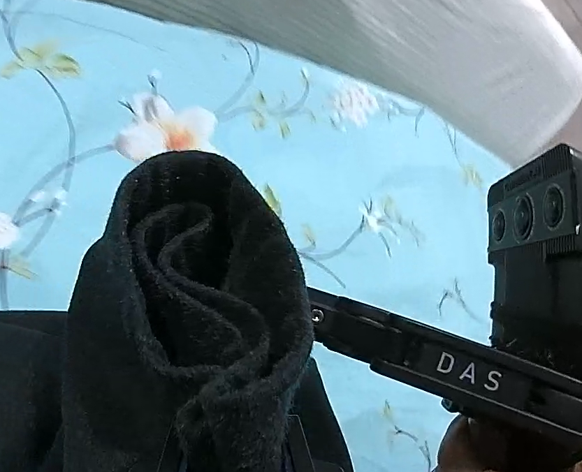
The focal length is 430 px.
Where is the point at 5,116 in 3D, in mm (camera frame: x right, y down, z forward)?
(-224, -109, 284)

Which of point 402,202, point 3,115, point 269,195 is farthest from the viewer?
point 402,202

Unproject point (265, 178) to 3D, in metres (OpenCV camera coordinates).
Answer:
(-0.024, -0.056, 0.413)

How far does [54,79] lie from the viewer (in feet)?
1.039

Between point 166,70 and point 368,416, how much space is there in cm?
36.3

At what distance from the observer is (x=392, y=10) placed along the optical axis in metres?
0.508

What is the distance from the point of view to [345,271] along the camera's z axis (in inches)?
15.96

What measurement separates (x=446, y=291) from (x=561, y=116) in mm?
626

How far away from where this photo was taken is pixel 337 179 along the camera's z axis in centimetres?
46.8

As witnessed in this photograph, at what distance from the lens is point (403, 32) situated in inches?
21.31

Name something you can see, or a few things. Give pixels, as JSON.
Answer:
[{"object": "black fleece pants", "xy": [175, 336]}]

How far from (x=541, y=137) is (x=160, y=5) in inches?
31.07

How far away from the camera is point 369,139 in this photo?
536mm

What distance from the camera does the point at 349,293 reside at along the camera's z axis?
393 mm

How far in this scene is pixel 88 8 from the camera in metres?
0.353

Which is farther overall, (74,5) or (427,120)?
(427,120)

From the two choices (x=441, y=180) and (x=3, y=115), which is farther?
(x=441, y=180)

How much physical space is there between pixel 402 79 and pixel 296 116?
8.87 inches
